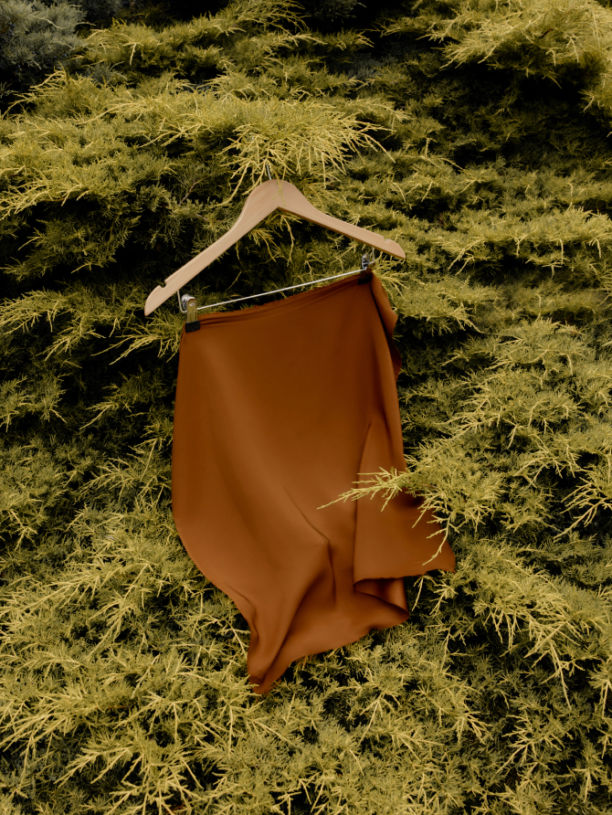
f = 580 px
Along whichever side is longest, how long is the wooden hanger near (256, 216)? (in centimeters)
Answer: 41.2
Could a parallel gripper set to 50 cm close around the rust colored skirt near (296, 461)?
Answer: yes
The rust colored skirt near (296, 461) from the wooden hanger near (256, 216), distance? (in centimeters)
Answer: 44.5
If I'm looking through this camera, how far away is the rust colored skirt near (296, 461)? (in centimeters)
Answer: 109.2
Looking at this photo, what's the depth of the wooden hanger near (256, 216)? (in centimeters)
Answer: 95.1
